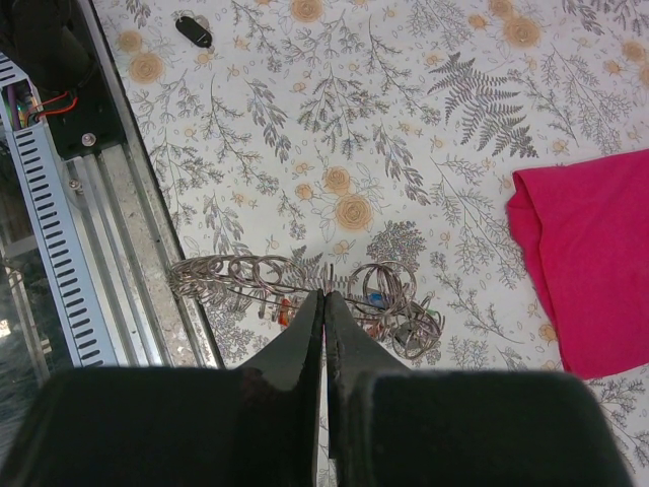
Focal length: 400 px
Prompt: Is point (x=461, y=137) less than 200mm out from the lens? Write 1 for yes and 0 for no.
Response: 0

Prompt: Depth reading at point (x=94, y=168)? I need it in mm. Roughly is fine.
Response: Approximately 425mm

Prompt: what's the real distance point (x=461, y=137) to point (x=287, y=149)
I need it in mm. Roughly is fine.
Response: Approximately 198mm

Prompt: Determine whether point (x=132, y=81) is located at a distance greater than 300mm from the camera. Write 1 for yes and 0 for no.
Response: 1

Prompt: From the camera, how far is point (x=597, y=62)? I need it in mm. Roughly is fine.
Response: Approximately 478mm

Prompt: Can you tell how far point (x=354, y=168) is from the camera? I need it in mm. Roughly is fine.
Response: Approximately 437mm

Prompt: Depth reading at point (x=147, y=16)? I need it in mm. Roughly is fine.
Response: Approximately 464mm

Prompt: I'd like the distance from the camera to point (x=287, y=149). I need it in mm. Roughly is fine.
Response: Approximately 438mm

